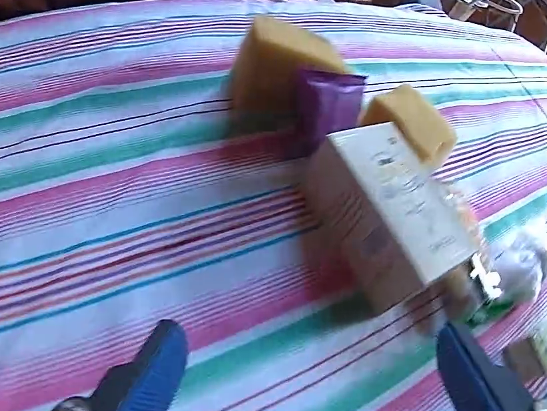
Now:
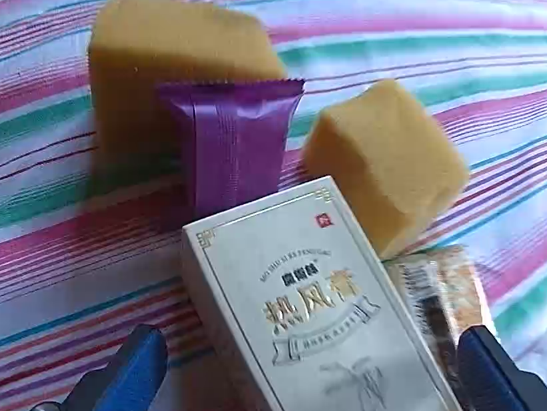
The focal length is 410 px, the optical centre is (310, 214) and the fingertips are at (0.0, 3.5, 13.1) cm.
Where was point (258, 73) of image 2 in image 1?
[341, 70]
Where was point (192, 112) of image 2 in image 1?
[315, 85]
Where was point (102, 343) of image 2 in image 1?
[249, 220]
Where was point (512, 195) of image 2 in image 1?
[482, 163]
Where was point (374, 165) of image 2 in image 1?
[407, 125]
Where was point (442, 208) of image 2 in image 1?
[441, 160]
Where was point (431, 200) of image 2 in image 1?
[438, 148]
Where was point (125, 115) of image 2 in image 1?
[262, 88]
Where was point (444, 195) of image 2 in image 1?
[444, 147]
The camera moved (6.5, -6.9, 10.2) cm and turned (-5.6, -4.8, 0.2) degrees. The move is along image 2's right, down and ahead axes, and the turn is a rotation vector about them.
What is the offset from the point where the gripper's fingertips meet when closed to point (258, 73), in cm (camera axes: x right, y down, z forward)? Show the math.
Same point in image 1: (341, 70)
Lens distortion: small
With the camera's turn undone = (341, 70) rotated by (5.6, 4.8, -0.2) degrees = (377, 21)
Parallax in x = 377 - 258 = 119 px
Pixels from centre = 377 - 310 = 67 px
Depth = (focal length · move right - pixels from centre · move ahead) / parallax = (410 · 6.5 - 67 · 10.2) / 119 = (2665 - 683.4) / 119 = 1981.6 / 119 = 16.7 cm
Right of the camera ≈ -2.2 cm
Down from the camera ≈ -6.0 cm
Offset = (right, down, depth) - fingertips = (-2.2, -6.0, 16.7) - (0.0, 3.5, 13.1) = (-2.2, -9.5, 3.6) cm
Between the fingers? no
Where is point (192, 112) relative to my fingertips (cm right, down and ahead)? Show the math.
Same point in image 1: (315, 85)
Lens distortion: small
With the camera's turn undone = (315, 85) rotated by (5.6, 4.8, -0.2) degrees = (350, 39)
Parallax in x = 350 - 192 = 158 px
Pixels from centre = 350 - 310 = 40 px
Depth = (focal length · move right - pixels from centre · move ahead) / parallax = (410 · 6.5 - 40 · 10.2) / 158 = (2665 - 408) / 158 = 2257 / 158 = 14.3 cm
Right of the camera ≈ -4.3 cm
Down from the camera ≈ -3.7 cm
Offset = (right, down, depth) - fingertips = (-4.3, -3.7, 14.3) - (0.0, 3.5, 13.1) = (-4.3, -7.2, 1.2) cm
Between the fingers? no
